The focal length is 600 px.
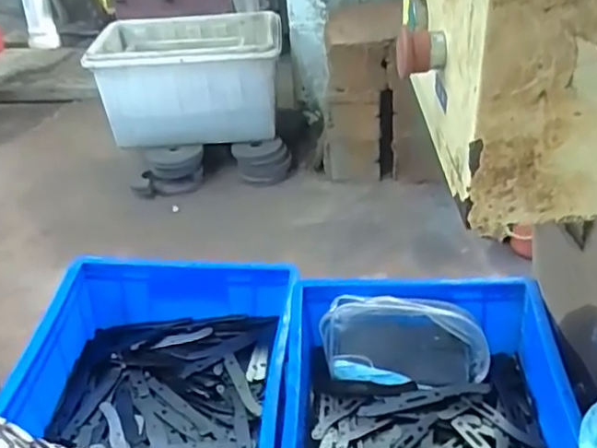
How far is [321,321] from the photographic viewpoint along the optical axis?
0.778 metres

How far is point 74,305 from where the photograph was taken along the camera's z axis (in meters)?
0.822

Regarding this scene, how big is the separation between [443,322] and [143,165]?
5.703 ft

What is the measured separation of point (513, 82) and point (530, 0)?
46mm

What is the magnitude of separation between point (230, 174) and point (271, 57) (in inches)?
20.22

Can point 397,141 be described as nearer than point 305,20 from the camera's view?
Yes

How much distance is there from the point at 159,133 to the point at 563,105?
1.973 metres

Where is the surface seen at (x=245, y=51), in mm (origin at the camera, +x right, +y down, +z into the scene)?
(-186, -610, 2147)

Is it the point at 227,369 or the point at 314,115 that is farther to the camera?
the point at 314,115

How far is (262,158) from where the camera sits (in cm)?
235.7

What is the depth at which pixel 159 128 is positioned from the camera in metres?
2.183

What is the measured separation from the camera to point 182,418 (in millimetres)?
723

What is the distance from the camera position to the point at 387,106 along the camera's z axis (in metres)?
2.189

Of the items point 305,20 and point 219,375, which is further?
point 305,20

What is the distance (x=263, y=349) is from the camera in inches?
31.93

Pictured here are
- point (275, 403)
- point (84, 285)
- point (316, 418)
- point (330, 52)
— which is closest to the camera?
point (275, 403)

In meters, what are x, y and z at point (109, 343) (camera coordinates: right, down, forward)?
(-0.256, 0.161, 0.828)

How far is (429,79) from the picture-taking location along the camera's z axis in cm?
45.6

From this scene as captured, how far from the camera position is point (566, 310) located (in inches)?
25.71

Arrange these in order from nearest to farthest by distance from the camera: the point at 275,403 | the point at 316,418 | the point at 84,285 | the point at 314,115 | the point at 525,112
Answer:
the point at 525,112, the point at 275,403, the point at 316,418, the point at 84,285, the point at 314,115

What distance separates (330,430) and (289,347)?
0.104 metres

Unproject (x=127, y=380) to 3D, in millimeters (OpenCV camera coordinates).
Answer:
(-215, 197, 772)

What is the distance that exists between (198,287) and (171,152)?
152.3 centimetres
